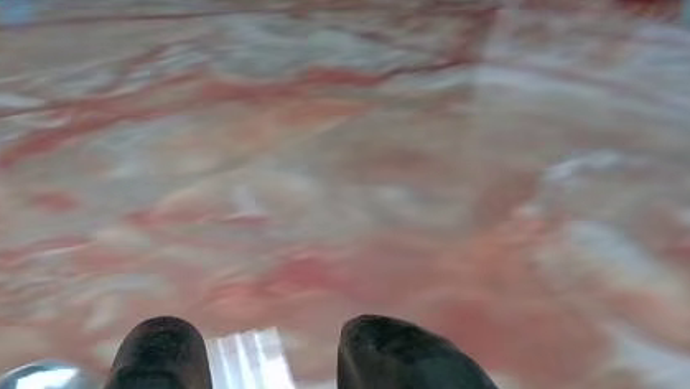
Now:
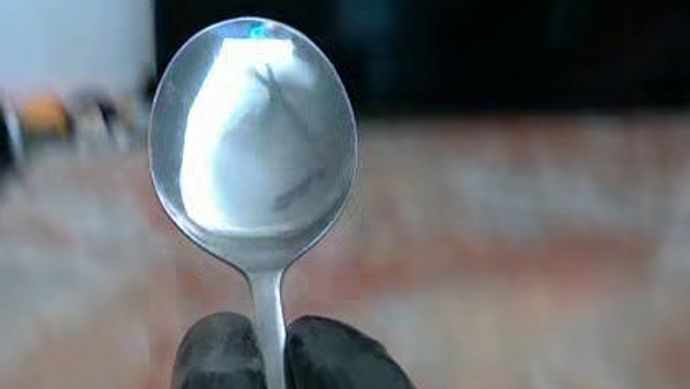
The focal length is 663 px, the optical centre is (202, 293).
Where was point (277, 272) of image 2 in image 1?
moved
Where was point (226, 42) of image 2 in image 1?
moved
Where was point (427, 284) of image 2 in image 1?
[170, 115]
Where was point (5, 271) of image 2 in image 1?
out of view
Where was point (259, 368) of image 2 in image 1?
on the gripper
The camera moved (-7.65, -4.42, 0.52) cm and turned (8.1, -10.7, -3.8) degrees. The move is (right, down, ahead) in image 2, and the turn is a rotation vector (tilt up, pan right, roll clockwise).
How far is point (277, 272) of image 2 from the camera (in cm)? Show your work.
Same point in image 1: it moved, so can't triangulate
Depth by eye ≈ 11.8 cm
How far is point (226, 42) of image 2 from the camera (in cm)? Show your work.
Same point in image 1: it moved, so can't triangulate
Depth by eye ≈ 12.8 cm
